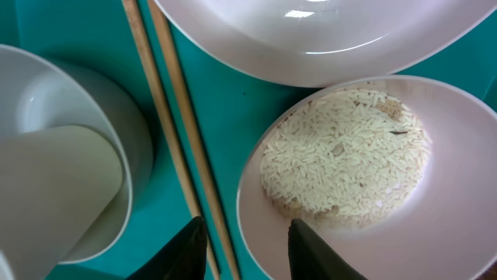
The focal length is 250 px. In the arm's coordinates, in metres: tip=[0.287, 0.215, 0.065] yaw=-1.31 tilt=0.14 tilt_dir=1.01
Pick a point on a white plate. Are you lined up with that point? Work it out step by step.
White plate: pixel (300, 43)
Spot straight below the gripper: (253, 184)
Offset right in the image ≈ 0.022 m
Offset up in the image ≈ 0.069 m
Image right, in the arm's axes = (cos(yaw), sin(yaw)) = (cos(-1.31), sin(-1.31)) = (0.258, -0.966)
Image up, in the arm's axes = (-sin(yaw), cos(yaw)) = (0.966, 0.258)
Move = offset right × image right + offset up × image up = 0.022 × (0.258, -0.966) + 0.069 × (0.966, 0.258) = (0.072, -0.003) m
Target = tip + move = (0.287, 0.215) + (0.072, -0.003) = (0.359, 0.212) m
Length of the move = √(0.072² + (-0.003)²) = 0.072 m
Lined up (within 0.02 m)? 0.072 ≥ 0.02, so no
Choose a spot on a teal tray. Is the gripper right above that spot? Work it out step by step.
Teal tray: pixel (74, 30)
Spot straight below the gripper: (253, 184)
Offset right in the image ≈ -0.111 m
Offset up in the image ≈ 0.076 m
Image right, in the arm's axes = (cos(yaw), sin(yaw)) = (cos(-1.31), sin(-1.31)) = (0.258, -0.966)
Image up, in the arm's axes = (-sin(yaw), cos(yaw)) = (0.966, 0.258)
Move = offset right × image right + offset up × image up = -0.111 × (0.258, -0.966) + 0.076 × (0.966, 0.258) = (0.045, 0.127) m
Target = tip + move = (0.287, 0.215) + (0.045, 0.127) = (0.332, 0.342) m
Length of the move = √(0.045² + 0.127²) = 0.135 m
Lined up (within 0.02 m)? 0.135 ≥ 0.02, so no
